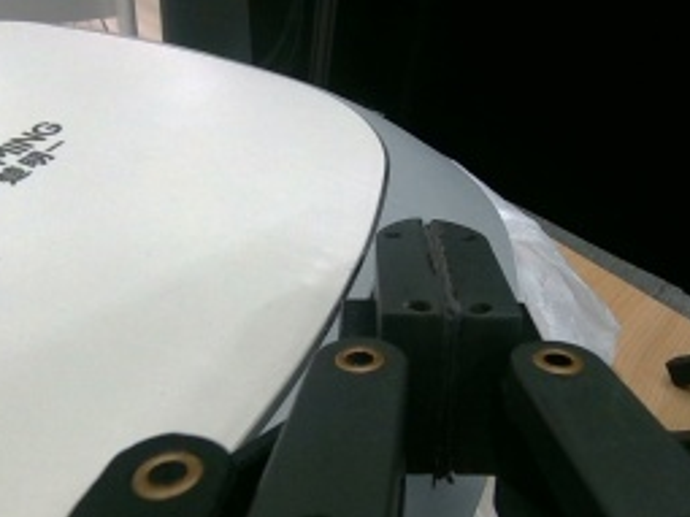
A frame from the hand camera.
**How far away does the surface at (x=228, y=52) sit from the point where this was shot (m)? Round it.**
Roughly 1.90 metres.

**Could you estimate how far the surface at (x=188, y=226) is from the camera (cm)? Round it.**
Roughly 13 centimetres.

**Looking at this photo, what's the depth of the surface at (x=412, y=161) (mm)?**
Roughly 165 millimetres.

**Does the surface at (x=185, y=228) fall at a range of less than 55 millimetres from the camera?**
No.

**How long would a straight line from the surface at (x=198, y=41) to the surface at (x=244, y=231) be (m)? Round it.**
Roughly 2.02 metres.

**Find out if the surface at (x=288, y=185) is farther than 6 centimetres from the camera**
Yes.

